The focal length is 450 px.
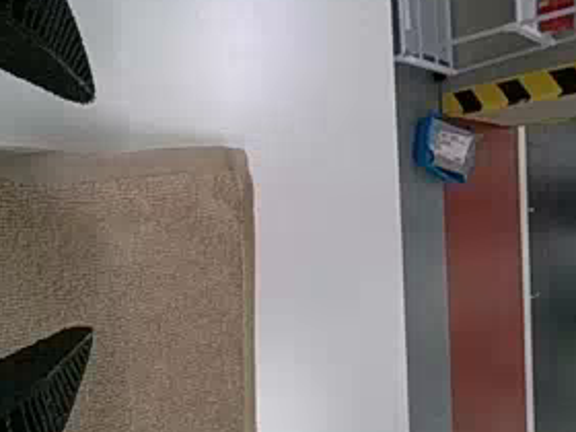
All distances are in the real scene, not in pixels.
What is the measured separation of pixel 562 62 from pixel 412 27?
550 millimetres

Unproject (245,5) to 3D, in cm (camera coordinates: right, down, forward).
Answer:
(-2.8, -14.0, 29.3)

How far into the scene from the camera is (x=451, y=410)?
81.60 inches

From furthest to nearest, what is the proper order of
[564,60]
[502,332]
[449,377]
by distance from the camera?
[502,332]
[449,377]
[564,60]

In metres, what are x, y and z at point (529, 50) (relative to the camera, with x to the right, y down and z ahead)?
(0.897, -0.617, 1.681)

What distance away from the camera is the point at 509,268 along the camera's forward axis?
8.278ft

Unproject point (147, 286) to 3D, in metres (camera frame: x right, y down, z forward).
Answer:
(-0.077, 0.039, 0.240)

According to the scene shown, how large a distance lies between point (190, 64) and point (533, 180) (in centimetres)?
295.4

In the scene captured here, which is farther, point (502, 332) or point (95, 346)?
point (502, 332)

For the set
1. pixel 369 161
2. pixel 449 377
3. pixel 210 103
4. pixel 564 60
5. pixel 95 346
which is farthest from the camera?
pixel 449 377

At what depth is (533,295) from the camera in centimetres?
275.1

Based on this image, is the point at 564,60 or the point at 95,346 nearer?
the point at 95,346

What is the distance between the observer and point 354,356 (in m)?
0.359

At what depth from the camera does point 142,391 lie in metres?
0.238

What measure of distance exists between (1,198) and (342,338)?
0.254 m

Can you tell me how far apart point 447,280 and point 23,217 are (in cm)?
206.7

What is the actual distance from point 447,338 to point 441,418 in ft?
1.163

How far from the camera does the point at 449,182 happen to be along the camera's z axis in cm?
207.8

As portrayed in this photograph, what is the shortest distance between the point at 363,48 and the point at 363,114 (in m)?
0.054

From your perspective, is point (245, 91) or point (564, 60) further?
point (564, 60)

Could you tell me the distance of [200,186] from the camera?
25.6cm

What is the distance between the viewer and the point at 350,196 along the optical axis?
14.09 inches

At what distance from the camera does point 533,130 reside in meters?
2.781
